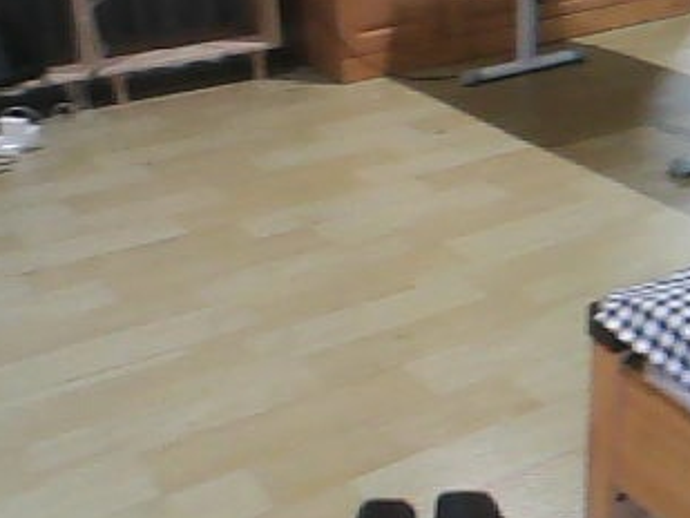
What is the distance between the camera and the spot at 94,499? 1.67 m.
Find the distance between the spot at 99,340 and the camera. 2.12 m.
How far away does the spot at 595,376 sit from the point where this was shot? 1.21 m.
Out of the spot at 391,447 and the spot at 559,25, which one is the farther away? The spot at 559,25.
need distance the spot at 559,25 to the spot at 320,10 0.92 m.
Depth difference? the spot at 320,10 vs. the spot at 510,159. 0.70 m.
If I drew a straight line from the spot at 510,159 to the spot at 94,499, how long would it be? 1.57 m.
